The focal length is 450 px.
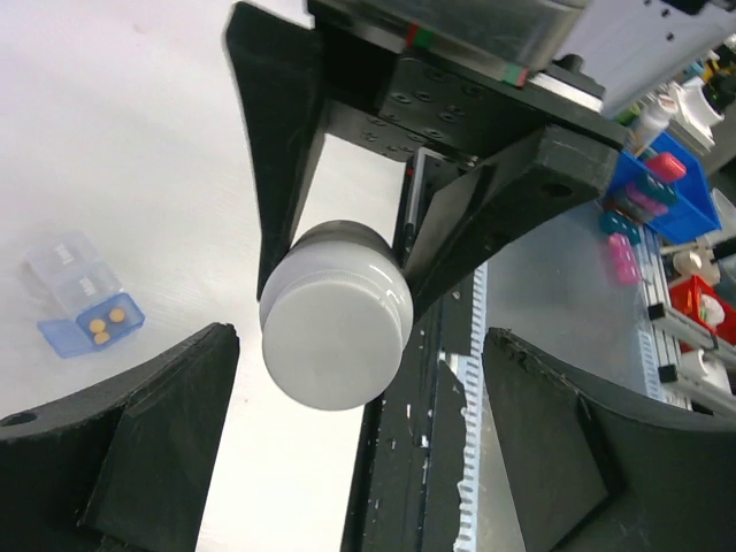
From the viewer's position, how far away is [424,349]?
1.614ft

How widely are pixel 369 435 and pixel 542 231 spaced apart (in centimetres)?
44.8

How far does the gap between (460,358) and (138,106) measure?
41.8 cm

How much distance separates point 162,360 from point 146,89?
415 mm

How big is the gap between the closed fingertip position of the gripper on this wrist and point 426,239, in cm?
5.5

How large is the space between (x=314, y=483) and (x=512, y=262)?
405 millimetres

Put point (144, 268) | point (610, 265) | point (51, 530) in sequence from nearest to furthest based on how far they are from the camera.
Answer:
point (51, 530) → point (144, 268) → point (610, 265)

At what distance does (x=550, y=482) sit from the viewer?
0.096 meters

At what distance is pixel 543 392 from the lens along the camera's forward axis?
99 millimetres

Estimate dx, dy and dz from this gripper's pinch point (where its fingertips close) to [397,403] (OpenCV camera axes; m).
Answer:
(0.031, 0.106, 0.300)

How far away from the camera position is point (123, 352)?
33.8 cm

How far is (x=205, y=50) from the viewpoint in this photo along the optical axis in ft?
1.593

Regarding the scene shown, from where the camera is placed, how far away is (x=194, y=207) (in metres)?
0.411

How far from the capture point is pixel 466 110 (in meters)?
0.122

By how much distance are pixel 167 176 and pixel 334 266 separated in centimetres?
33.4

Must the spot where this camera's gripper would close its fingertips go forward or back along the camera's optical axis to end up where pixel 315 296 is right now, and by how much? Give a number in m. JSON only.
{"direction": "back", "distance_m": 0.029}

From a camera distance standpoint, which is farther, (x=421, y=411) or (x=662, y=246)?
(x=662, y=246)

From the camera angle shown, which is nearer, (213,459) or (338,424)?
(213,459)

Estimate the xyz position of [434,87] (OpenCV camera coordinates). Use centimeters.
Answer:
(1.7, -4.9, 11.6)

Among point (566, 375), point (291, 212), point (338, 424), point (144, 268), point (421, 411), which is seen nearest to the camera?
point (566, 375)

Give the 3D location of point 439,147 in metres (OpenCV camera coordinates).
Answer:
(0.027, -0.050, 0.173)

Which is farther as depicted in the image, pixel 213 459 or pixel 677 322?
pixel 677 322

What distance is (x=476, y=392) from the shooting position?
0.507 m

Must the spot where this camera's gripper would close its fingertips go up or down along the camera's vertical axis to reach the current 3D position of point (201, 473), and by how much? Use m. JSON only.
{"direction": "down", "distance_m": 0.032}

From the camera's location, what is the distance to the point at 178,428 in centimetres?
10.1

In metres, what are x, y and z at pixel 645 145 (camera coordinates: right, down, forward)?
(0.493, -0.237, 0.797)

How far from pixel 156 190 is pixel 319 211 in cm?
16.1
